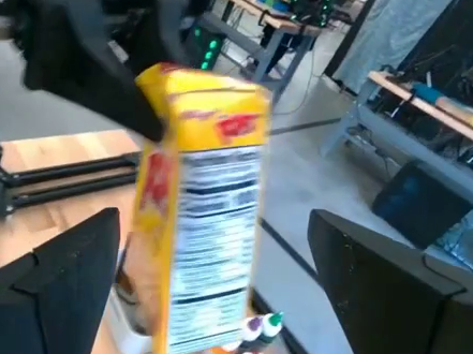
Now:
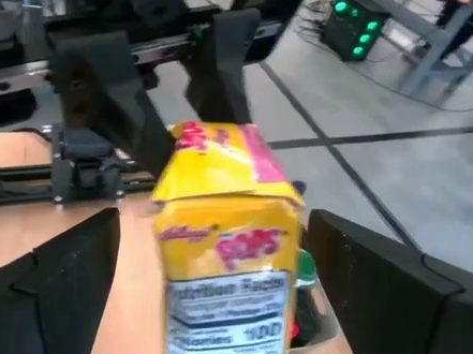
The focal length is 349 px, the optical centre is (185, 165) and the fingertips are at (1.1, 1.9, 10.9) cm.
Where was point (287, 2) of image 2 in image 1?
[200, 1]
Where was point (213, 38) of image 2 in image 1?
[156, 15]
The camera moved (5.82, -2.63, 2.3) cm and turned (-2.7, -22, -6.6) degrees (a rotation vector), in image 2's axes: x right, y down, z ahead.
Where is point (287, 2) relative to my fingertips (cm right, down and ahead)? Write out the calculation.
Same point in image 1: (200, 1)
Lens distortion: small
Corrected for the turn = (200, 1) rotated by (2.7, 22, 6.6) degrees = (369, -28)
Parallax in x = 369 - 287 = 82 px
Pixels from centre = 369 - 185 = 184 px
Depth = (focal length × move right - pixels from centre × move ahead) / parallax = (349 × 5.82 - 184 × 2.3) / 82 = (2031.18 - 423.2) / 82 = 1607.98 / 82 = 19.6 cm
Right of the camera = (x - centre x) × depth / focal length = (287 - 185) × 19.6 / 349 = 5.7 cm
Down from the camera = (y - centre y) × depth / focal length = (2 - 165) × 19.6 / 349 = -9.2 cm
Offset = (right, down, depth) - fingertips = (5.7, -9.2, 19.6) - (1.1, 1.9, 10.9) = (4.6, -11.1, 8.7) cm
Between the fingers? no
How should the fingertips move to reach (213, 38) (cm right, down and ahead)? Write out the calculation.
Same point in image 1: (156, 15)
Lens distortion: small
Corrected for the turn = (156, 15) rotated by (2.7, 22, 6.6) degrees = (314, -8)
Parallax in x = 314 - 213 = 101 px
Pixels from centre = 314 - 185 = 129 px
Depth = (focal length × move right - pixels from centre × move ahead) / parallax = (349 × 5.82 - 129 × 2.3) / 101 = (2031.18 - 296.7) / 101 = 1734.48 / 101 = 17.2 cm
Right of the camera = (x - centre x) × depth / focal length = (213 - 185) × 17.2 / 349 = 1.4 cm
Down from the camera = (y - centre y) × depth / focal length = (38 - 165) × 17.2 / 349 = -6.3 cm
Offset = (right, down, depth) - fingertips = (1.4, -6.3, 17.2) - (1.1, 1.9, 10.9) = (0.3, -8.2, 6.3) cm
Between the fingers? no
